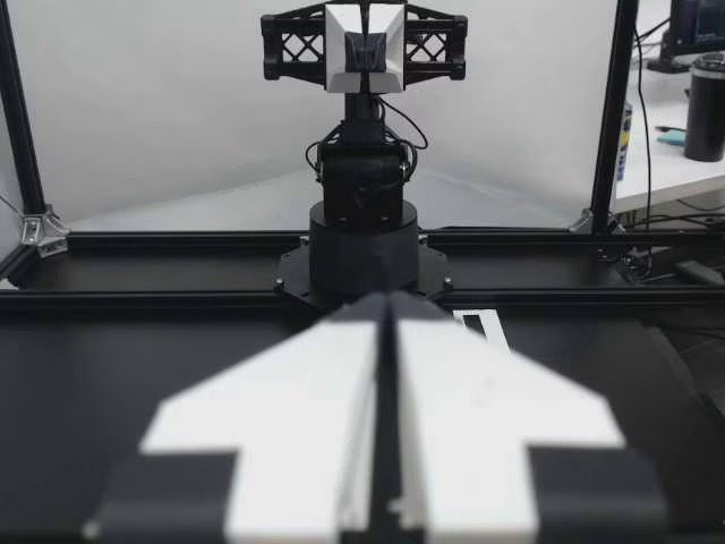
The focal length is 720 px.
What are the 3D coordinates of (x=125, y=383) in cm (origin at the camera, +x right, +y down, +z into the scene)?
(-23.2, 10.3, 64.5)

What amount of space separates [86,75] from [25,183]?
0.157 metres

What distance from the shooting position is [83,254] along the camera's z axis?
879 millimetres

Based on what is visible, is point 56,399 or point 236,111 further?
point 236,111

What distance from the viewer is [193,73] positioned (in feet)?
2.972

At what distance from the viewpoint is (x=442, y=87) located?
928 millimetres

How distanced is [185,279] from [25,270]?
0.194 m

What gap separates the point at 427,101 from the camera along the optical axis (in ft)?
3.080

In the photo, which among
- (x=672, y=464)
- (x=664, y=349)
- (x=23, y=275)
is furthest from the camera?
(x=23, y=275)

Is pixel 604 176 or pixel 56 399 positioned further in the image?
pixel 604 176

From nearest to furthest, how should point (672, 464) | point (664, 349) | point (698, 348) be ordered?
point (672, 464) → point (664, 349) → point (698, 348)

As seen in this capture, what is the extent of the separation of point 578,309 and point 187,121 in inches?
21.50

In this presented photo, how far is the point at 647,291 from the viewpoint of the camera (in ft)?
2.508

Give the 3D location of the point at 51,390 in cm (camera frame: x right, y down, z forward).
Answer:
(-29.4, 10.8, 63.6)

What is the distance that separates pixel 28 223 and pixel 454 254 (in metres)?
0.528

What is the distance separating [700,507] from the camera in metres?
0.510

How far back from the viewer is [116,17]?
2.830 ft

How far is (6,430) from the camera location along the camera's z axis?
23.16 inches

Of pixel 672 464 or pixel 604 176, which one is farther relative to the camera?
pixel 604 176

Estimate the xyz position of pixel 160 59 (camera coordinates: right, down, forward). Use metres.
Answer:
(-0.277, -0.258, 0.891)

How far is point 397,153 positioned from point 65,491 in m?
0.373

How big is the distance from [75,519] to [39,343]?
251 millimetres

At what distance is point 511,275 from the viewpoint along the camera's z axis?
828 millimetres
